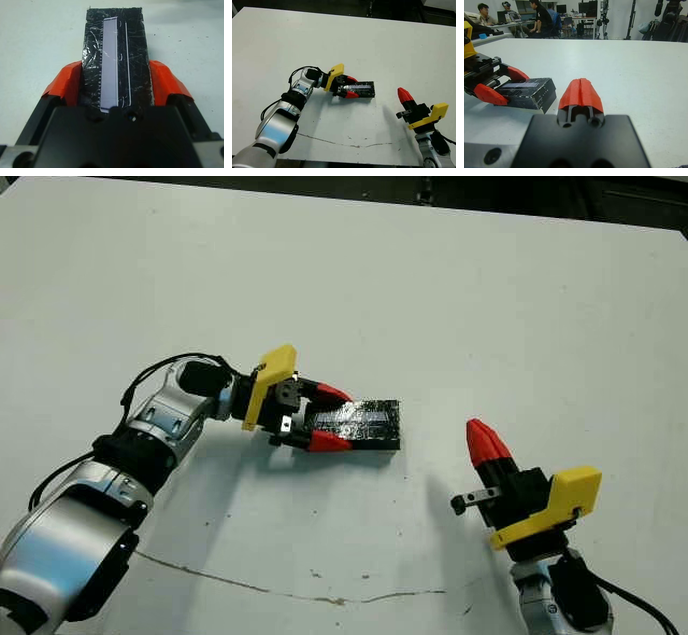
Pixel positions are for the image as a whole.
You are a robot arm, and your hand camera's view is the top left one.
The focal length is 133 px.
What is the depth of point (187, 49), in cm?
15.6
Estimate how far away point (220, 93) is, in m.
0.12
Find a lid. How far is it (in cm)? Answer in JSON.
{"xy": [115, 60], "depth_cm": 11.7}
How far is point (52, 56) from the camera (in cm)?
15.0
